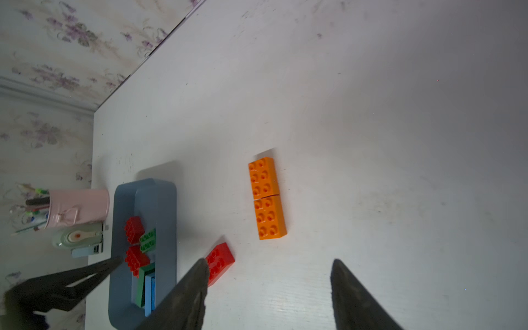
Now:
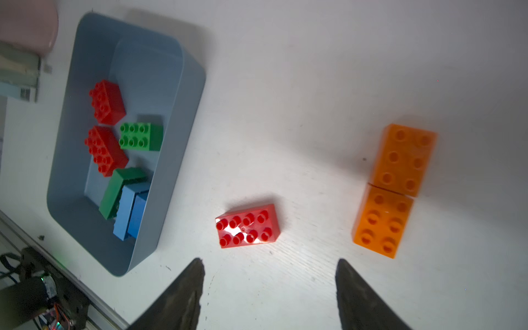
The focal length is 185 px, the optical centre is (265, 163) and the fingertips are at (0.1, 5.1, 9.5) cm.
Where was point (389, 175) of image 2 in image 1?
[255, 190]
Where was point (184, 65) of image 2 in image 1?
[158, 188]
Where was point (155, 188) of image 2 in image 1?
[159, 266]
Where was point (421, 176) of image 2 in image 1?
[270, 181]
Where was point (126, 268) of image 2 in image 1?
out of view
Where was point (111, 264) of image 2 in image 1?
out of view
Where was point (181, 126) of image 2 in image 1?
[167, 221]
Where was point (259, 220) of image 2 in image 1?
[216, 254]
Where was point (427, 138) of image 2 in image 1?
[261, 162]
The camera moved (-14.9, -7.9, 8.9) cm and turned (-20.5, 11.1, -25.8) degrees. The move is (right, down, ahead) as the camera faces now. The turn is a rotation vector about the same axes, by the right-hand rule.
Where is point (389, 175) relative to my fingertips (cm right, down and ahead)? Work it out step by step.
In image 1: (255, 190)
Lens distortion: small
Corrected for the turn = (255, 190) rotated by (20.5, -11.1, 25.8) degrees = (222, 109)
Disparity in x = 222 - 389 = -167 px
Pixels from centre = 222 - 265 = -43 px
Depth = (focal length * move right - pixels from centre * move ahead) / disparity = (185 * (-14.9) - (-43) * 8.9) / (-167) = (-2756.5 - (-382.7)) / (-167) = -2373.8 / (-167) = 14.2 cm
Right of the camera = (x - centre x) * depth / focal length = (389 - 265) * 14.2 / 185 = 9.5 cm
Down from the camera = (y - centre y) * depth / focal length = (175 - 163) * 14.2 / 185 = 0.9 cm
Offset = (right, down, depth) - fingertips = (9.5, 0.9, 14.2) - (0.1, 5.1, 9.5) = (9.4, -4.2, 4.7) cm
Between the fingers? no
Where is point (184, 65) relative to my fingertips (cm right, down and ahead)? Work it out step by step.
In image 1: (158, 188)
Lens distortion: small
Corrected for the turn = (158, 188) rotated by (20.5, -11.1, 25.8) degrees = (110, 51)
Disparity in x = 110 - 184 = -74 px
Pixels from centre = 110 - 265 = -155 px
Depth = (focal length * move right - pixels from centre * move ahead) / disparity = (185 * (-14.9) - (-155) * 8.9) / (-74) = (-2756.5 - (-1379.5)) / (-74) = -1377 / (-74) = 18.6 cm
Right of the camera: about -8.1 cm
Down from the camera: about -9.2 cm
Offset = (right, down, depth) - fingertips = (-8.1, -9.2, 18.6) - (0.1, 5.1, 9.5) = (-8.2, -14.3, 9.1) cm
Between the fingers? no
